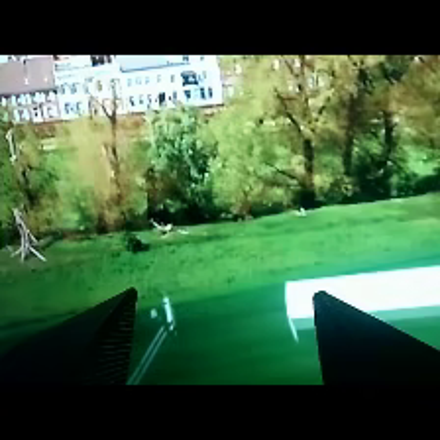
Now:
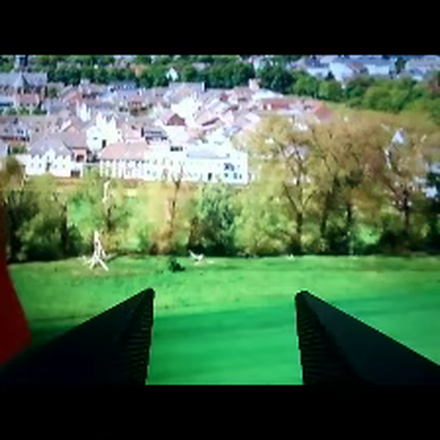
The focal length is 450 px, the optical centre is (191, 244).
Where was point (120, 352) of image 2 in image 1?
on the gripper
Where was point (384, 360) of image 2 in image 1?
on the gripper
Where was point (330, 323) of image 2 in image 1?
on the gripper
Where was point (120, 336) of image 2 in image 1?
on the gripper
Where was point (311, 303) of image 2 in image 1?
on the gripper
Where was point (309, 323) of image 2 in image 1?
on the gripper
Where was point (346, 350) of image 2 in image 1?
on the gripper
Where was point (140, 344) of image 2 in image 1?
on the gripper
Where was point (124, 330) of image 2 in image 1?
on the gripper
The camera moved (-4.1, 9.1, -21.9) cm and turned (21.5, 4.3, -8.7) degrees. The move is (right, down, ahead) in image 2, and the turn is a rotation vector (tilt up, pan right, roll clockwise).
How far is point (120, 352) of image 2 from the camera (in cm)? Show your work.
Match in image 1: it moves with the camera, so can't triangulate
Estimated depth ≈ 12.5 cm
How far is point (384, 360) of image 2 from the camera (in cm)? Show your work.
Match in image 1: it moves with the camera, so can't triangulate
Estimated depth ≈ 10.6 cm
